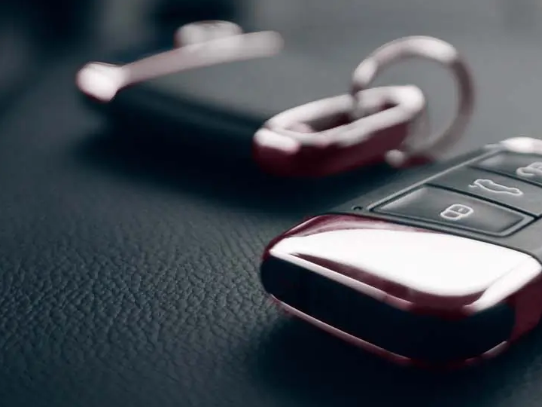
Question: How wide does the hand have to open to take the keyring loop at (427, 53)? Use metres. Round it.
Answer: 0.02 m.

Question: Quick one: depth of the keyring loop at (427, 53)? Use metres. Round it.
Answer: 0.25 m.

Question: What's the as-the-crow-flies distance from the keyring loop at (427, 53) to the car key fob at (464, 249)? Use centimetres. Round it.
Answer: 8 cm.

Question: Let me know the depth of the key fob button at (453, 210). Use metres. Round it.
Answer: 0.19 m.

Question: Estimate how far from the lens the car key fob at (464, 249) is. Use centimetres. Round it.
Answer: 17 cm.

